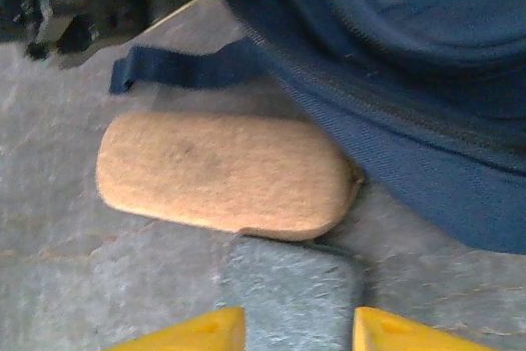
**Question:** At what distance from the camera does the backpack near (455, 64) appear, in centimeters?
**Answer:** 13.4 centimeters

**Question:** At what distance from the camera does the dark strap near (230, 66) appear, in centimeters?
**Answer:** 24.9 centimeters

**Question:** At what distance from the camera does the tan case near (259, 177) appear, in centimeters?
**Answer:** 18.8 centimeters

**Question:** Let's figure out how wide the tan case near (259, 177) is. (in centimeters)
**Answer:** 5.7 centimeters

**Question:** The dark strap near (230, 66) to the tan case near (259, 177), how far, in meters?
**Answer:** 0.096 meters

